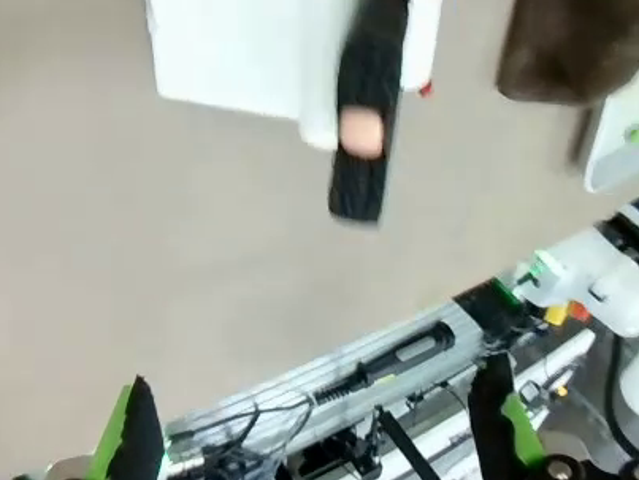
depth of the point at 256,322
0.485 m

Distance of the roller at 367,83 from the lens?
0.185 m

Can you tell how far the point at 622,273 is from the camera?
0.854 m

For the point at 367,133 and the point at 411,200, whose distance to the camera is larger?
the point at 411,200

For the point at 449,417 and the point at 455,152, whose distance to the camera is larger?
the point at 449,417

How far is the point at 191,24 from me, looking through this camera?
0.267 m

